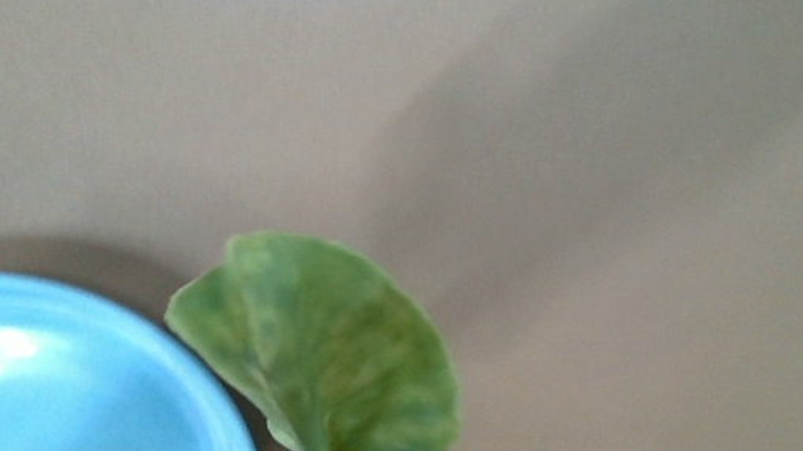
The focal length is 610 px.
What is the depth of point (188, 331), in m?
0.153
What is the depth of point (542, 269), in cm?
25.5
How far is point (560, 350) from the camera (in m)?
0.269
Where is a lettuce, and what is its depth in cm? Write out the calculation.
Location: (324, 355)
Opposite edges: (260, 409), (403, 292)
Size in the image = √((403 − 260)² + (409 − 292)²) = 185 px
Physical size ≈ 4.7 cm
Depth = focal length × physical size / size in the image = 610 × 4.7 / 185 = 15.5 cm
